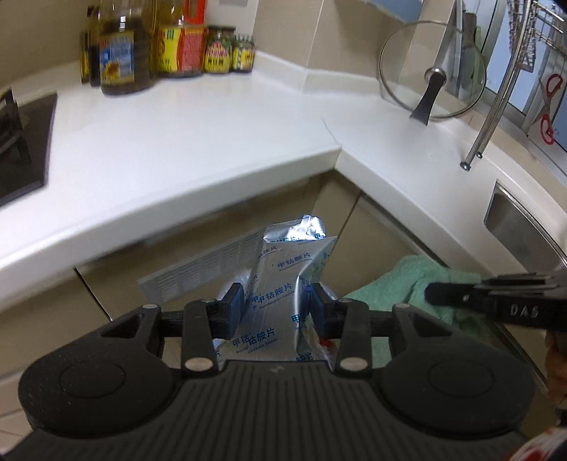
The z-distance from the camera to the slatted vent panel located at (198, 270) is 382 mm.
The z-distance from the camera to the beige cabinet doors located at (220, 227) is 350 mm.
The z-distance from the camera to the surface at (388, 130) is 500 mm.
The z-distance from the camera to the crumpled silver foil packet located at (280, 280) is 146 mm.
The z-distance from the camera to the white bench located at (177, 149) is 292 mm.
